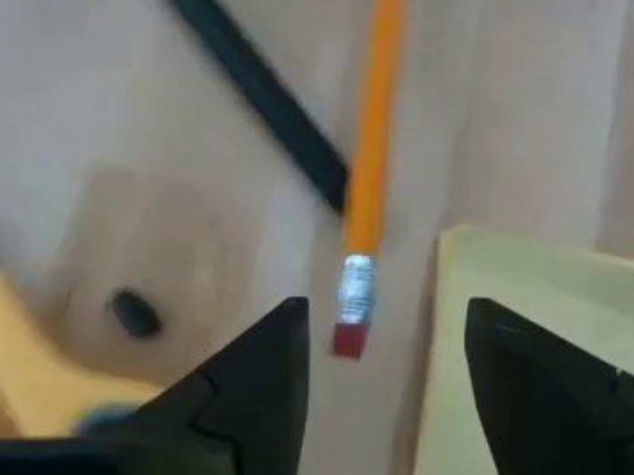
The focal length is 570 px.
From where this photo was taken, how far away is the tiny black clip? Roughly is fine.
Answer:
Roughly 133 millimeters.
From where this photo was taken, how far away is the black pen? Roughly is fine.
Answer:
Roughly 143 millimeters.
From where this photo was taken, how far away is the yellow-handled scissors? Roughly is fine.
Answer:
Roughly 120 millimeters.
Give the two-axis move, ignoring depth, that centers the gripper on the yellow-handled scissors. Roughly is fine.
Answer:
81 millimeters left; 9 millimeters down.
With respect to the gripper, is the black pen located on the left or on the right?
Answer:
Left.
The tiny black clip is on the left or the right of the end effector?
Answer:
Left.
